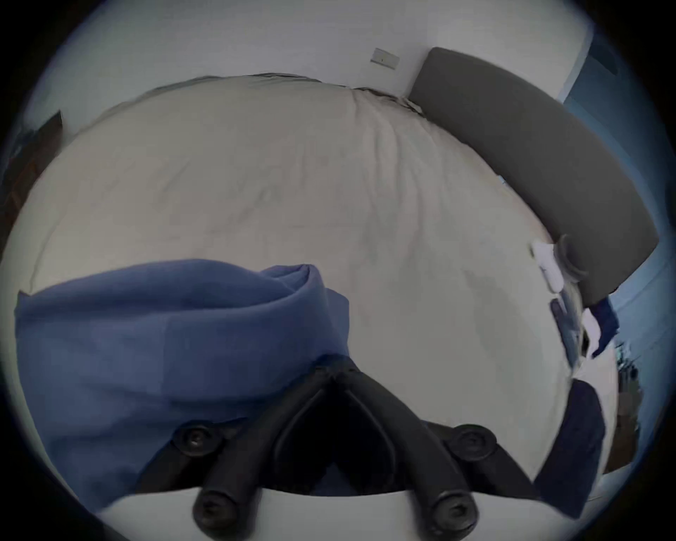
please estimate depth for point column 295, row 160
Options: 0.84 m | 0.10 m | 0.42 m | 0.21 m
0.21 m
Would you say point column 345, row 106 is behind point column 327, row 151, depth-wise, from the camera's view?
Options: No | Yes
Yes
What is the distance between the camera and point column 191, row 236?
Options: 0.13 m | 0.27 m
0.13 m
Quick one: point column 293, row 177 nearer the lens than point column 290, row 142?
Options: Yes | No
Yes
